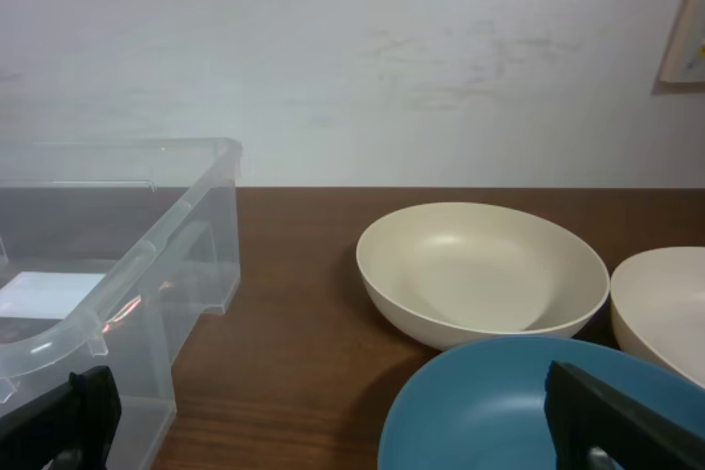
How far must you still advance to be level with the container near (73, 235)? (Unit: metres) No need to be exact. about 0.33 metres
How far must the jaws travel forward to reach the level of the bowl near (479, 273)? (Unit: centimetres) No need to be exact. about 29 centimetres
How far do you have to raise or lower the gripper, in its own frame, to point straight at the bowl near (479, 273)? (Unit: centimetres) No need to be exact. down 13 centimetres
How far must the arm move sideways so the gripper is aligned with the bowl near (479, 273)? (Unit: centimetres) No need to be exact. right 15 centimetres
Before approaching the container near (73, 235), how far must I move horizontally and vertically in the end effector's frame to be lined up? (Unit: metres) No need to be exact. left 0.26 metres and down 0.12 metres
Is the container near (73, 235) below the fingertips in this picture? no
